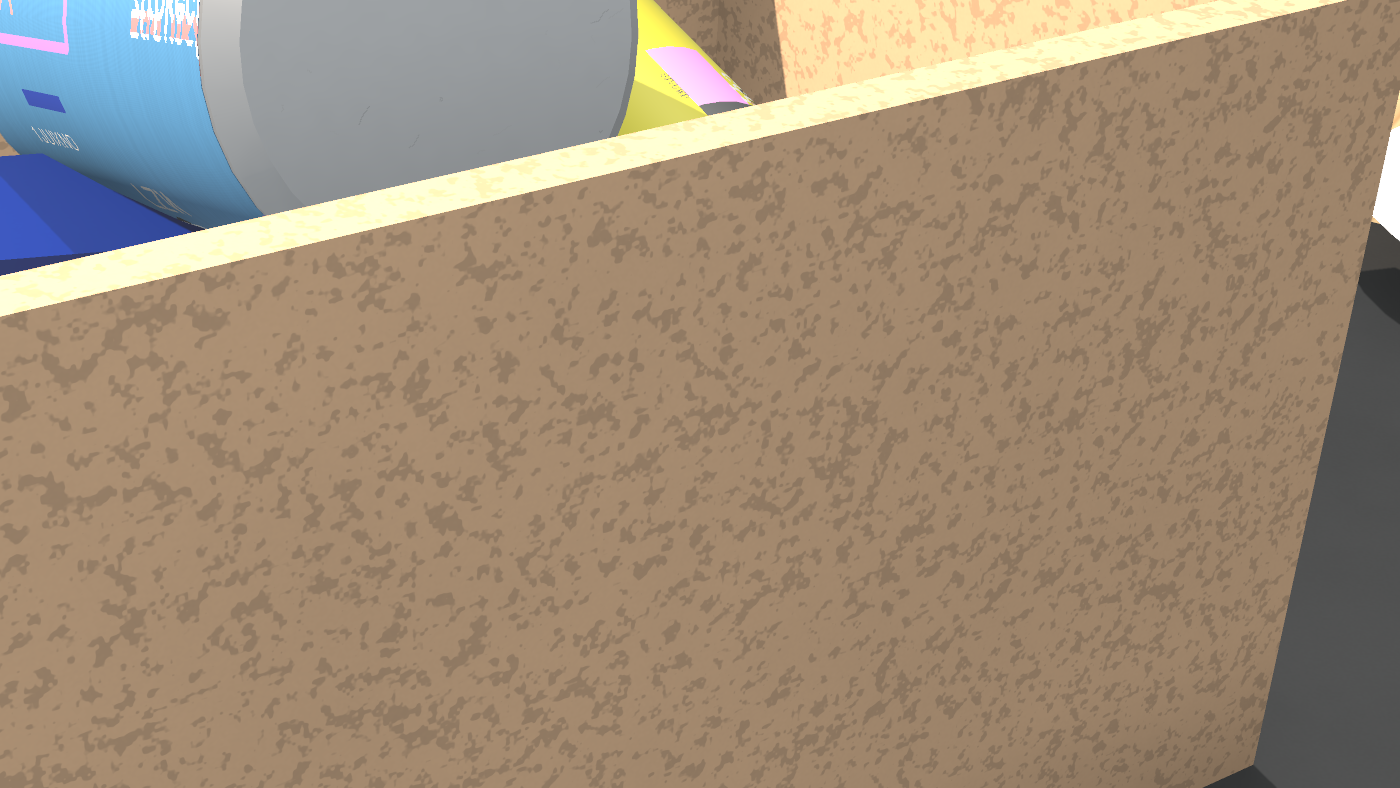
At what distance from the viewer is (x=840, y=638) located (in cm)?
40.5

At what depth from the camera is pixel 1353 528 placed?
1.904ft

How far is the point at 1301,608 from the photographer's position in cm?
55.0

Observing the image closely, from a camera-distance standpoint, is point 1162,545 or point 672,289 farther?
point 1162,545

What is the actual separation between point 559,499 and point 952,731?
0.114 meters

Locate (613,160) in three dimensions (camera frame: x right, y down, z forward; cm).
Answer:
(-1.2, -3.2, 33.5)

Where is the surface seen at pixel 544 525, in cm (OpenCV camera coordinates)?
(-2.3, 1.9, 35.4)

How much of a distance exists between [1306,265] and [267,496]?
20.2 centimetres

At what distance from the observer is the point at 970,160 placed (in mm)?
370

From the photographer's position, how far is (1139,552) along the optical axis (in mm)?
443

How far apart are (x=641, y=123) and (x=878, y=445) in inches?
3.44

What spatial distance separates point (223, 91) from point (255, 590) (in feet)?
0.231

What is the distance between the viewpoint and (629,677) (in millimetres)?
379

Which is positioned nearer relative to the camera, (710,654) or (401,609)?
(401,609)

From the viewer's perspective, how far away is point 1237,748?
49.4cm

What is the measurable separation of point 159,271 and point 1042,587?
189 millimetres

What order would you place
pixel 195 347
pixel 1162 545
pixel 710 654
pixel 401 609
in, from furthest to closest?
pixel 1162 545
pixel 710 654
pixel 401 609
pixel 195 347

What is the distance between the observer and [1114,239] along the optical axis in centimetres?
39.9

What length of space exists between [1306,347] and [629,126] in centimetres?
13.0

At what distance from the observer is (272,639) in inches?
13.15

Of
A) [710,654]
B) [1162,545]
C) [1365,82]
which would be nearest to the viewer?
[710,654]

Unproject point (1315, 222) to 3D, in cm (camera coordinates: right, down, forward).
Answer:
(10.8, -3.0, 42.8)

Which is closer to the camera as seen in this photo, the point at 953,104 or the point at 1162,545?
the point at 953,104
